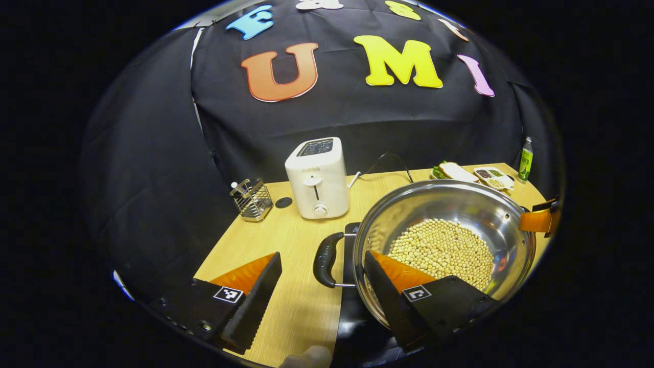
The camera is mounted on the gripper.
Is the spot at pixel (x=249, y=272) further away from the camera than the spot at pixel (x=429, y=229)?

No.

depth from camera for the spot at pixel (x=370, y=298)

100 mm.

When you look at this photo, can you tell me which of the two, the spot at pixel (x=380, y=232) or the spot at pixel (x=432, y=171), is positioned farther away from the camera that took it?

That would be the spot at pixel (x=432, y=171).

whether the spot at pixel (x=432, y=129) is farther from the viewer than the spot at pixel (x=336, y=207)

Yes.

Measure the spot at pixel (x=432, y=129) to the spot at pixel (x=432, y=171), straight line.

I'd say 209 mm.

Using depth, how far is the spot at pixel (x=370, y=298) from the spot at pixel (x=429, y=229)?

I'd say 167 mm.

What's the distance between the spot at pixel (x=336, y=207) and the spot at pixel (x=249, y=272)?

That's roughly 250 mm.

